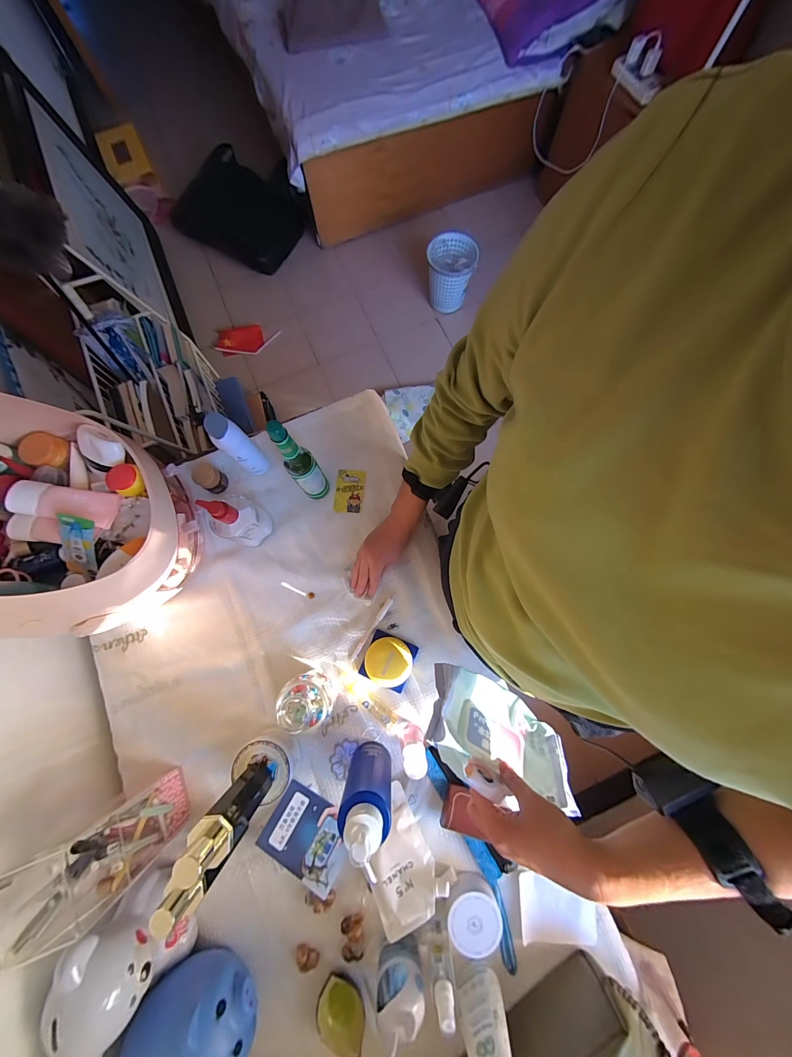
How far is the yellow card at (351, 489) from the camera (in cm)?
66.7
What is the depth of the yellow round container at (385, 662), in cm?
59.2
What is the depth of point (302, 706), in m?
0.512
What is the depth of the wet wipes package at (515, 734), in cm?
43.5
